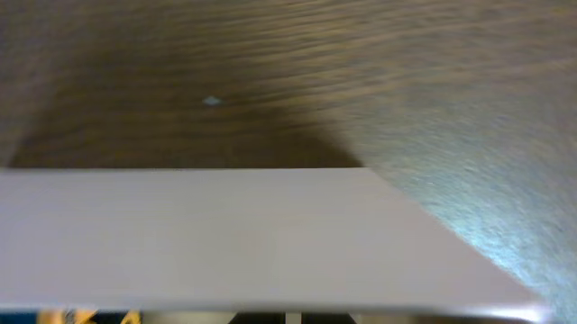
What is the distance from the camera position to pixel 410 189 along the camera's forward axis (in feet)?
0.474

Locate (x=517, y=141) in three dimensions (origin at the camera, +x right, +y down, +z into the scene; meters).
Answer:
(0.111, -0.009, 0.139)

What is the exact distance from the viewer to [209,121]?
142 mm

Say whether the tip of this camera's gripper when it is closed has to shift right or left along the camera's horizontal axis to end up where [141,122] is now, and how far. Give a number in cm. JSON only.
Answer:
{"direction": "left", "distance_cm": 7.1}

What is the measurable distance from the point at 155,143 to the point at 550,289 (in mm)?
216

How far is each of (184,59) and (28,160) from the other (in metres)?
0.097

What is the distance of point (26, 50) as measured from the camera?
0.140 metres

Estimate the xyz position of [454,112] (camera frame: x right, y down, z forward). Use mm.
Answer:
(80, -23, 138)

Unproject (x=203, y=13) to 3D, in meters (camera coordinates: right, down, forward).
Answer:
(-0.038, -0.068, 0.134)

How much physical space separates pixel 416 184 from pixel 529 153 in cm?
5.5

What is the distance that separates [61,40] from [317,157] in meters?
0.135

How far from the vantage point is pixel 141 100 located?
0.141 meters

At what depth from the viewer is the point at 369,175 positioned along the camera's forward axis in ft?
0.449

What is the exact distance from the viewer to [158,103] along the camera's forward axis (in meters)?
0.141

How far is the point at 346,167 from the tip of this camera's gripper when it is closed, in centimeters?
6.5

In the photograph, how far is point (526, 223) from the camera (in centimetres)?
14.6

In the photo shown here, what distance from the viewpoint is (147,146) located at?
5.70 inches

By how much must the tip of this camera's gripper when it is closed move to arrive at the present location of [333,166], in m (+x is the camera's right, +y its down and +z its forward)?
(0.023, -0.032, 0.049)

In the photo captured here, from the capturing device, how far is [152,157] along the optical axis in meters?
0.146

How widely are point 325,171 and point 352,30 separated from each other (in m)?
0.066
